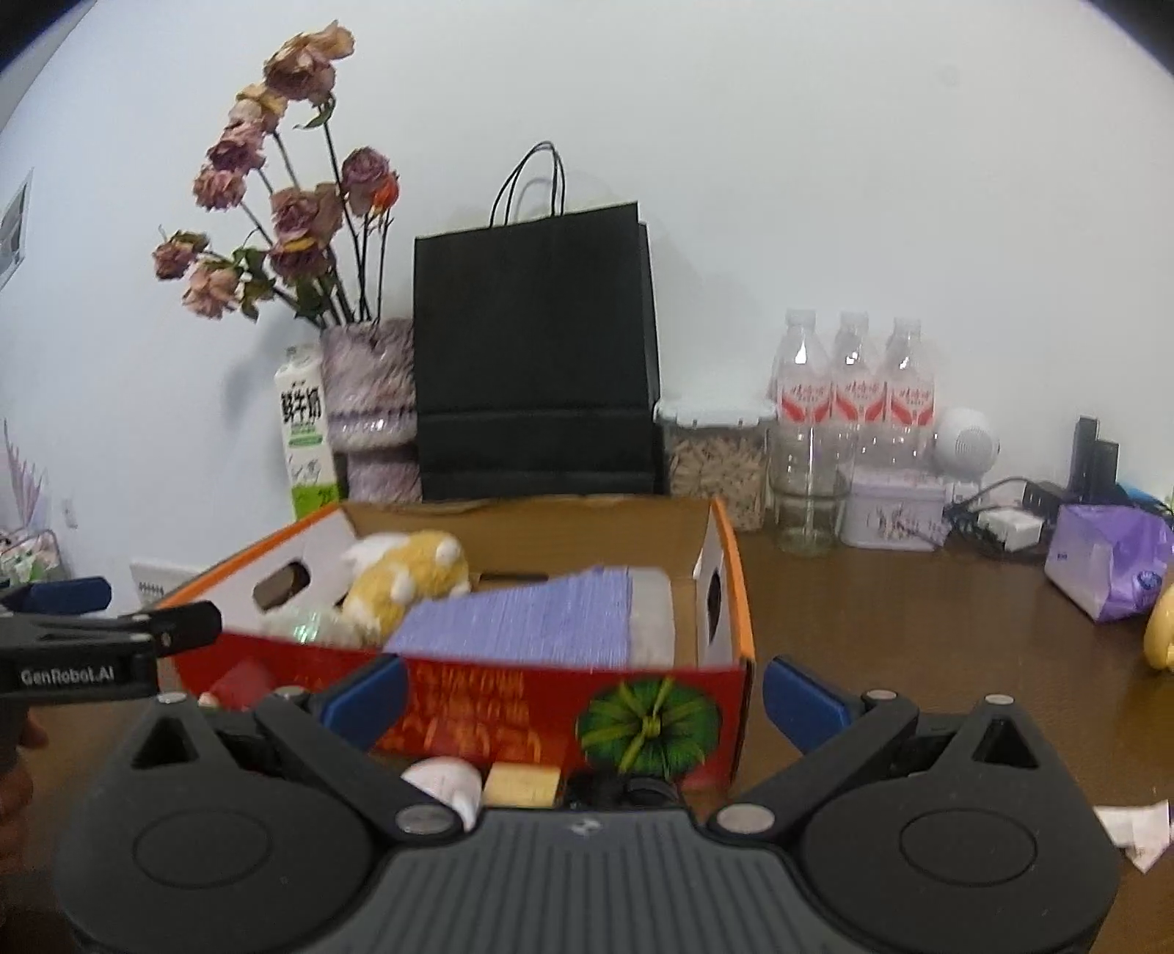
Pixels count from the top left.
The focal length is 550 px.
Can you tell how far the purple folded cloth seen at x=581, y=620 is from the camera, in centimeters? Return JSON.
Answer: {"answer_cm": 28.3}
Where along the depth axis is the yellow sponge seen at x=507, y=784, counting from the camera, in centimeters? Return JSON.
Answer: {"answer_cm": 22.0}
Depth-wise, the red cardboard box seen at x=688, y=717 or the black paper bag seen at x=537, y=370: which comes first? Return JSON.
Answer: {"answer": "red cardboard box"}
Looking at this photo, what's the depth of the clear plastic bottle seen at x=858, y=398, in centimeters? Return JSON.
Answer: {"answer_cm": 51.5}
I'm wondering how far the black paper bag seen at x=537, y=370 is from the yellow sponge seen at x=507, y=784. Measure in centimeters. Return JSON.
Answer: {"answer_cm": 41.0}
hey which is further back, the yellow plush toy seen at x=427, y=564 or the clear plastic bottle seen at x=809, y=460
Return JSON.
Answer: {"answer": "clear plastic bottle"}
